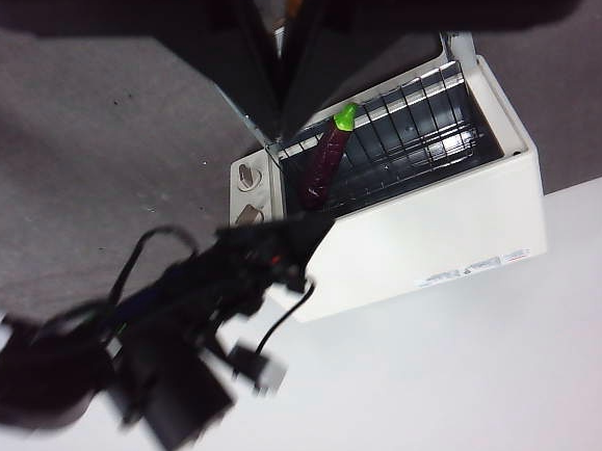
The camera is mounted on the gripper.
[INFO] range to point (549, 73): 65.4 centimetres.
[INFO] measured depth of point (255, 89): 9.7 centimetres.
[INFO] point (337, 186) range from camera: 72.5 centimetres.
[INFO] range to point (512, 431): 69.6 centimetres.
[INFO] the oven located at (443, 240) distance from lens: 58.0 centimetres.
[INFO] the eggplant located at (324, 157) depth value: 59.4 centimetres.
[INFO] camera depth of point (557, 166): 80.6 centimetres.
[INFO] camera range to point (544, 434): 67.9 centimetres.
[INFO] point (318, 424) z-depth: 81.4 centimetres.
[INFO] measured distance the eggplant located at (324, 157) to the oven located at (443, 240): 17.6 centimetres.
